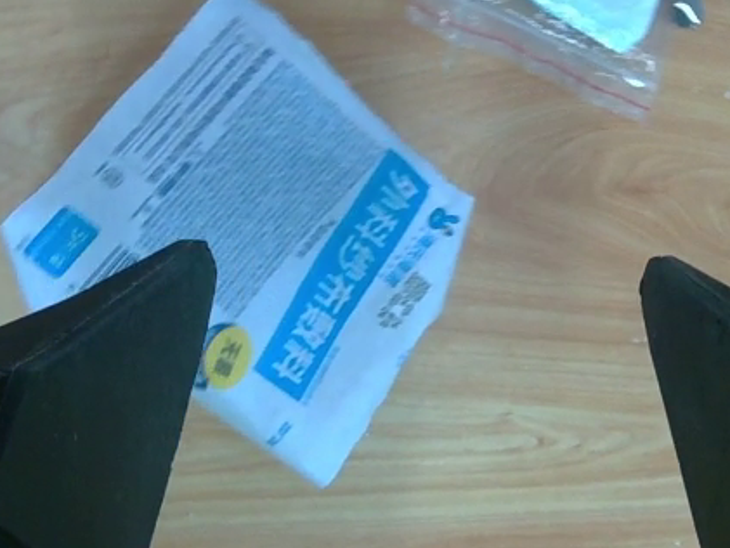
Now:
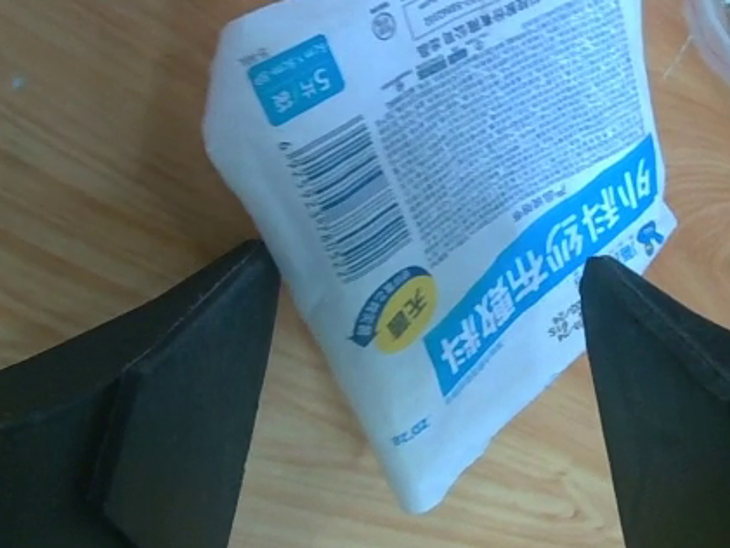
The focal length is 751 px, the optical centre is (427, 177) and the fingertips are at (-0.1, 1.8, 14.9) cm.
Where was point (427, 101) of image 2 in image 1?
[176, 209]
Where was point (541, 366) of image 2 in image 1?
[385, 351]
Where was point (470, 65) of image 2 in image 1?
[199, 169]
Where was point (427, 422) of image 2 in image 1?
[290, 423]
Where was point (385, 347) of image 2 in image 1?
[222, 385]
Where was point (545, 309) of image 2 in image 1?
[366, 310]
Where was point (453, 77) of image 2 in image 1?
[189, 183]
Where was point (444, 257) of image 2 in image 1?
[245, 307]
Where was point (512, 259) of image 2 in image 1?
[314, 285]
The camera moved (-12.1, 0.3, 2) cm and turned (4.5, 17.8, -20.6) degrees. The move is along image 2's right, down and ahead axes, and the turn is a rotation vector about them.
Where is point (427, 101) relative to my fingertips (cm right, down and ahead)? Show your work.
Match in image 1: (176, 209)
Lens distortion: small
Corrected for the turn = (176, 209) rotated by (-4.5, -17.8, 20.6) degrees = (-125, 125)
Parallax in x = -125 - 427 = -552 px
Pixels from centre = -125 - 427 = -552 px
Depth = (focal length × move right - pixels from centre × move ahead) / parallax = (751 × (-12.1) - (-552) × 2) / (-552) = (-9087.1 - (-1104)) / (-552) = -7983.1 / (-552) = 14.5 cm
Right of the camera = (x - centre x) × depth / focal length = (427 - 427) × 14.5 / 751 = 0.0 cm
Down from the camera = (y - centre y) × depth / focal length = (101 - 177) × 14.5 / 751 = -1.5 cm
From the fingertips = (right, down, depth) - fingertips = (0.0, -1.5, 14.5) - (-0.1, 1.8, 14.9) = (0.1, -3.3, -0.4) cm
Is that point where the fingertips would close? no
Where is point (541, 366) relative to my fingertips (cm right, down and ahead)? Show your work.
Match in image 1: (385, 351)
Lens distortion: small
Corrected for the turn = (385, 351) rotated by (-4.5, -17.8, 20.6) degrees = (62, 357)
Parallax in x = 62 - 541 = -479 px
Pixels from centre = 62 - 427 = -365 px
Depth = (focal length × move right - pixels from centre × move ahead) / parallax = (751 × (-12.1) - (-365) × 2) / (-479) = (-9087.1 - (-730)) / (-479) = -8357.1 / (-479) = 17.4 cm
Right of the camera = (x - centre x) × depth / focal length = (541 - 427) × 17.4 / 751 = 2.6 cm
Down from the camera = (y - centre y) × depth / focal length = (366 - 177) × 17.4 / 751 = 4.4 cm
From the fingertips = (right, down, depth) - fingertips = (2.6, 4.4, 17.4) - (-0.1, 1.8, 14.9) = (2.7, 2.6, 2.5) cm
Is that point where the fingertips would close? no
